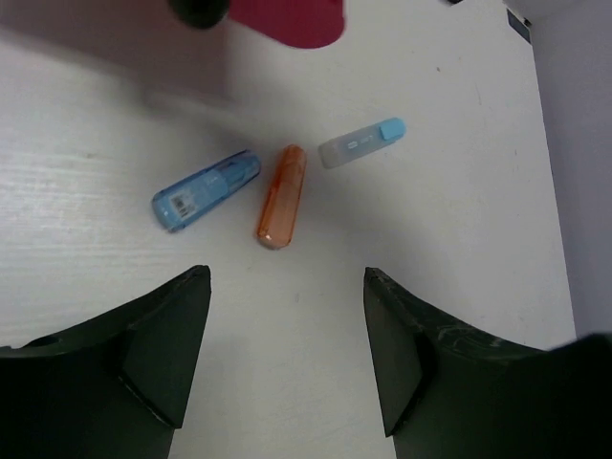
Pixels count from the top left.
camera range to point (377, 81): 16 inches
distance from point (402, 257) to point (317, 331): 5 inches
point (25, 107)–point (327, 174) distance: 9 inches
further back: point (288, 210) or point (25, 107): point (288, 210)
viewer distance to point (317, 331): 12 inches
